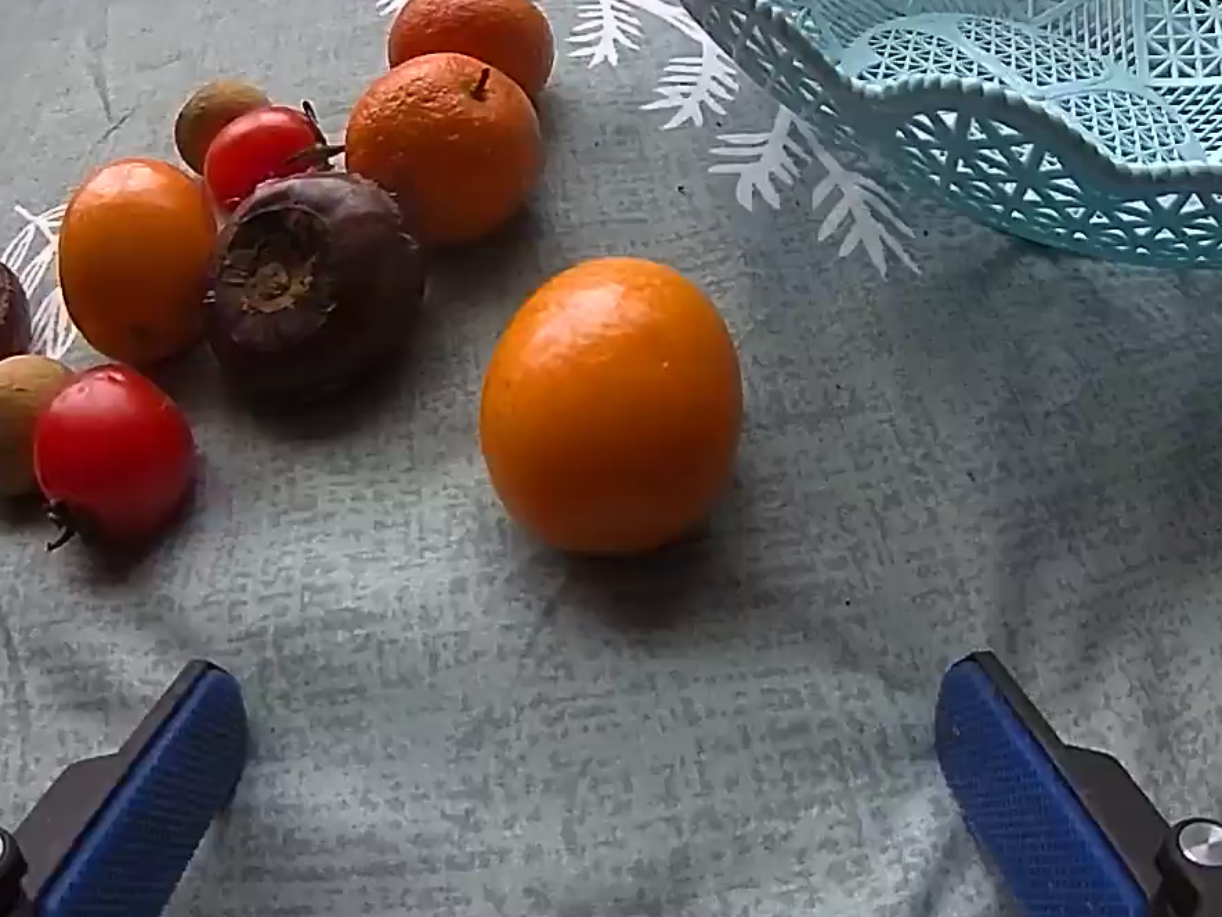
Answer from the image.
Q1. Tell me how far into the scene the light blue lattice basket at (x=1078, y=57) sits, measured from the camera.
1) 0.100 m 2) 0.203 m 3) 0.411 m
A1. 2

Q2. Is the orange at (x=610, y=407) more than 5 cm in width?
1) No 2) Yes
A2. 1

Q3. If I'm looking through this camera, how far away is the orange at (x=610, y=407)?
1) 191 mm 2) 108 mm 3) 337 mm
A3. 2

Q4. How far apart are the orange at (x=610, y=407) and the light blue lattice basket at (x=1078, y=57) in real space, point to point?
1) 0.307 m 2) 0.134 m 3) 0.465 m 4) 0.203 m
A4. 4

